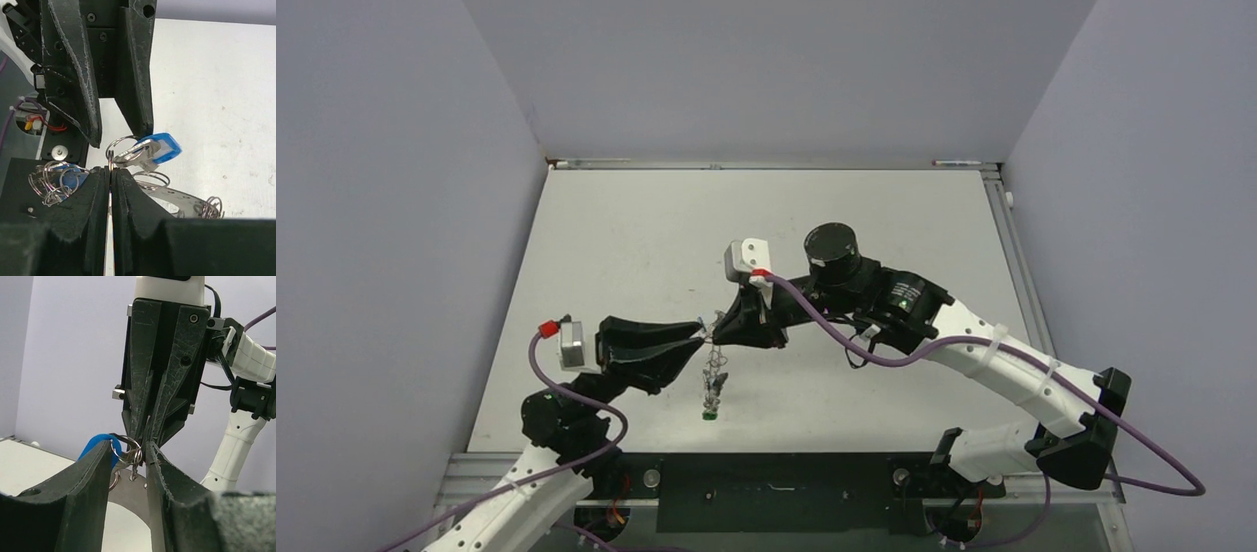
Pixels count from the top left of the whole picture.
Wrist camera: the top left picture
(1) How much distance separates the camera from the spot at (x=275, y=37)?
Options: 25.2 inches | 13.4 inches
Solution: 25.2 inches
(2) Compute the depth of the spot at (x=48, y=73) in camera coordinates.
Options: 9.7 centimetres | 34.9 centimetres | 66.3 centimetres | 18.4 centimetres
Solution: 18.4 centimetres
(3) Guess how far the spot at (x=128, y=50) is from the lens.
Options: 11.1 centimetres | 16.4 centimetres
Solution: 16.4 centimetres
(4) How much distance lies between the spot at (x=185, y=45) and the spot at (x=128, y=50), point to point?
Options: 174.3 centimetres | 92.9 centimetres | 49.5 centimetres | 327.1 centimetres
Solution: 49.5 centimetres
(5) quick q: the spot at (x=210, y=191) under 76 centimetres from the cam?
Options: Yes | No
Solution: Yes
